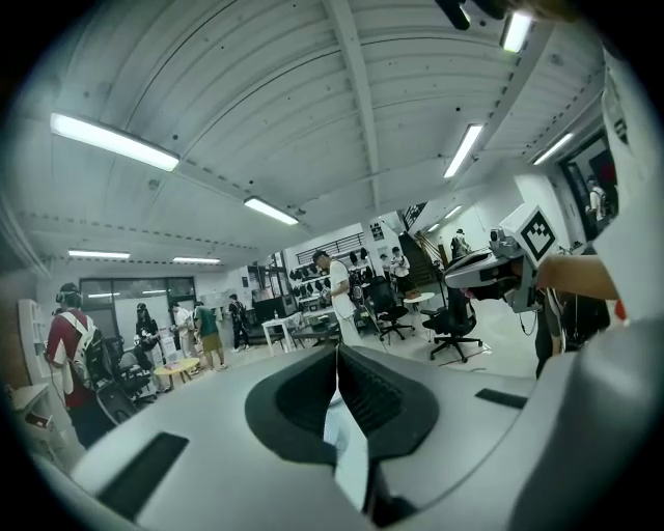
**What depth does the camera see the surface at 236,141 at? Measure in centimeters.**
125.4 centimeters

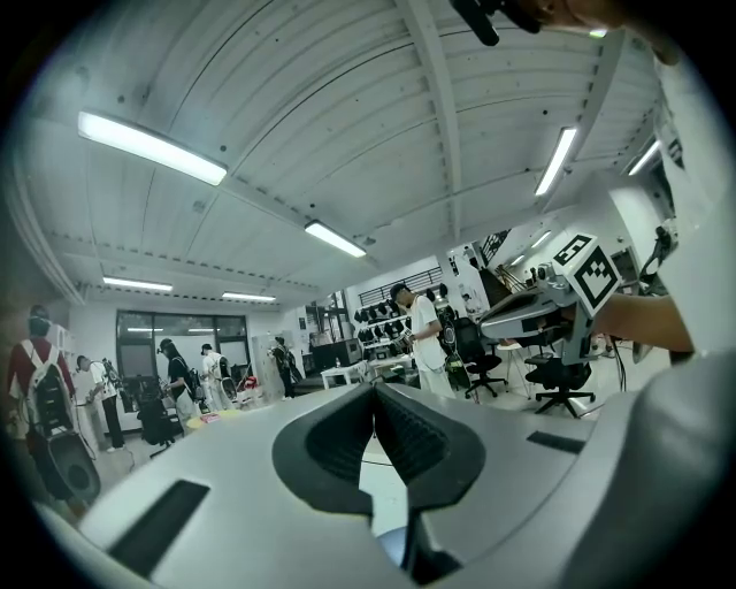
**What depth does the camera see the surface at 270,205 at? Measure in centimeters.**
160.4 centimeters

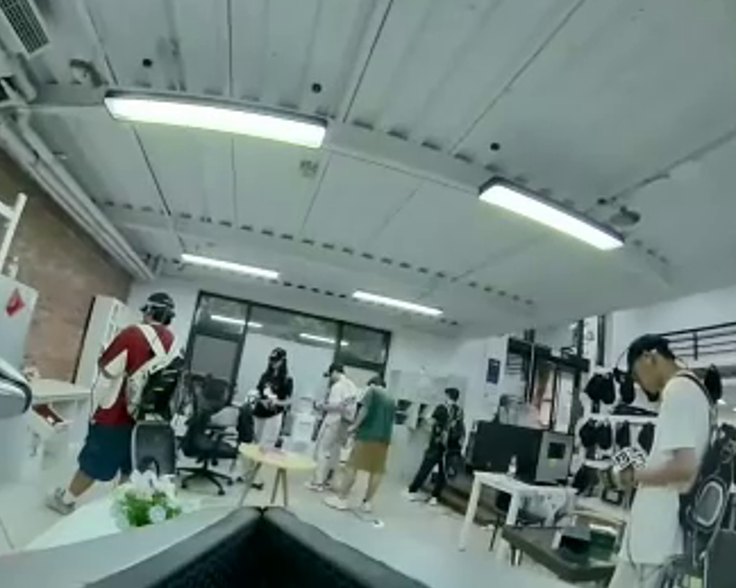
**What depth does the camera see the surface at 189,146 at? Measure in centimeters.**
243.9 centimeters

